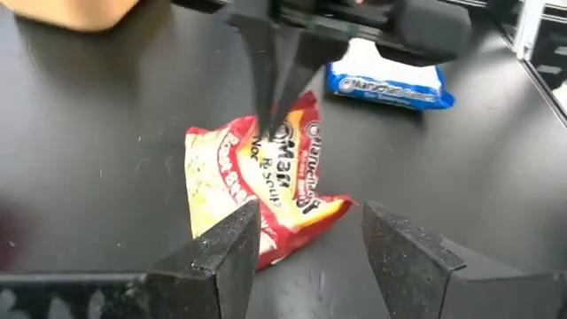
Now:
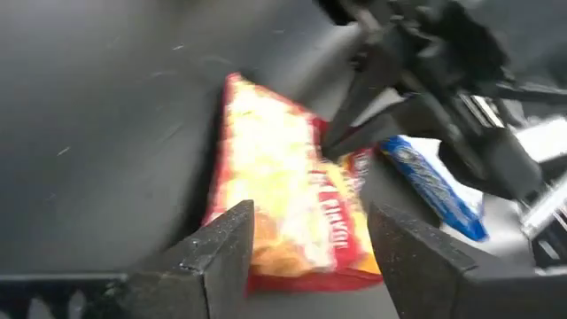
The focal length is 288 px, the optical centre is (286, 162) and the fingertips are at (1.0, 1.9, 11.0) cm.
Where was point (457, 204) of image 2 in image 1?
[415, 90]
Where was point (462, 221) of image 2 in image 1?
[427, 100]
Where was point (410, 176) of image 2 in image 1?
[365, 96]
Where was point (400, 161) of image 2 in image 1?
[349, 92]
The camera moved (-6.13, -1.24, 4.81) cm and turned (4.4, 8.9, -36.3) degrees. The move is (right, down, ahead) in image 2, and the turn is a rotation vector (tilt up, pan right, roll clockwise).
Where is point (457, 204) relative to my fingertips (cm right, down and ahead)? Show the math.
In image 1: (415, 90)
Lens distortion: small
With the camera's turn undone = (415, 90) rotated by (-4.4, -8.9, 36.3) degrees = (376, 186)
Shift in x = 376 - 457 = -81 px
Pixels from centre = 376 - 286 = 90 px
Depth = (focal length * move right - pixels from centre * move ahead) / shift = (288 * (-6.13) - 90 * 4.81) / (-81) = (-1765.44 - 432.9) / (-81) = -2198.34 / (-81) = 27.1 cm
Right of the camera ≈ 16.2 cm
Down from the camera ≈ 4.0 cm
Offset = (right, down, depth) - fingertips = (16.2, 4.0, 27.1) - (1.0, 1.9, 11.0) = (15.2, 2.1, 16.1) cm
Between the fingers? no
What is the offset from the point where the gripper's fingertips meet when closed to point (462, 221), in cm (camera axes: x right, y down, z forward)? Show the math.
In image 1: (427, 100)
Lens distortion: small
With the camera's turn undone = (427, 100) rotated by (-4.4, -8.9, 36.3) degrees = (379, 200)
Shift in x = 379 - 462 = -83 px
Pixels from centre = 379 - 286 = 93 px
Depth = (focal length * move right - pixels from centre * move ahead) / shift = (288 * (-6.13) - 93 * 4.81) / (-83) = (-1765.44 - 447.33) / (-83) = -2212.77 / (-83) = 26.7 cm
Right of the camera ≈ 16.5 cm
Down from the camera ≈ 5.5 cm
Offset = (right, down, depth) - fingertips = (16.5, 5.5, 26.7) - (1.0, 1.9, 11.0) = (15.5, 3.6, 15.7) cm
Between the fingers? no
